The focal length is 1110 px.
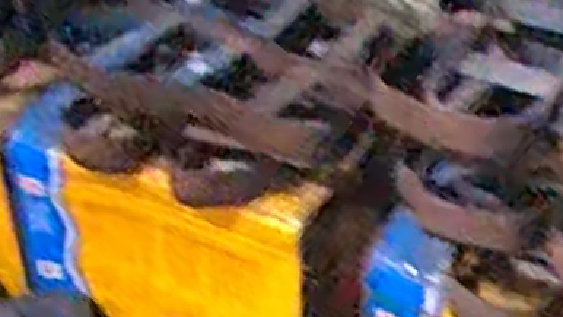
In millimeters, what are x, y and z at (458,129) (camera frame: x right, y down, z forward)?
(101, -17, 632)

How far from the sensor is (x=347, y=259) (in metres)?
0.773

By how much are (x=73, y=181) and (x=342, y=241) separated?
222 mm

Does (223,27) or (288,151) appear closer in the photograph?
(288,151)

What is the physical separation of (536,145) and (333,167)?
0.614ft

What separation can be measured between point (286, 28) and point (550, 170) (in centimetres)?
32.8

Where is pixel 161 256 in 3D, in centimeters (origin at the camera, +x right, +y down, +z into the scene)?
(-9.4, 7.6, 87.5)

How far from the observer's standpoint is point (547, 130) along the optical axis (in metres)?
0.594

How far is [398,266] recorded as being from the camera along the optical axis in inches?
28.40

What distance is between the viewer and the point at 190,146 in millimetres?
793

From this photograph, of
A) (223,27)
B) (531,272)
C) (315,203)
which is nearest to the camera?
(531,272)

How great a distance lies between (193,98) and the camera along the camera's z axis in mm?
803

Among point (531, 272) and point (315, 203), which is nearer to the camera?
point (531, 272)

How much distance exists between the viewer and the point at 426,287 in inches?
27.99

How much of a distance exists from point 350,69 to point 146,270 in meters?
0.232

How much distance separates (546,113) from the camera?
23.36 inches

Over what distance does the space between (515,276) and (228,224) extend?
216mm

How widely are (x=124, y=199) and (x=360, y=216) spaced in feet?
0.643

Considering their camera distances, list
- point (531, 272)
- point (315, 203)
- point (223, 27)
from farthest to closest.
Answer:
point (223, 27) > point (315, 203) > point (531, 272)

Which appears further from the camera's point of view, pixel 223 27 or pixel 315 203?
pixel 223 27

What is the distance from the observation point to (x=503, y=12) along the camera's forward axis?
0.711m

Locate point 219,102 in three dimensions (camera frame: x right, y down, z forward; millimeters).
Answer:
(-45, -40, 800)

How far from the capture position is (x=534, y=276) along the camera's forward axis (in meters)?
0.664
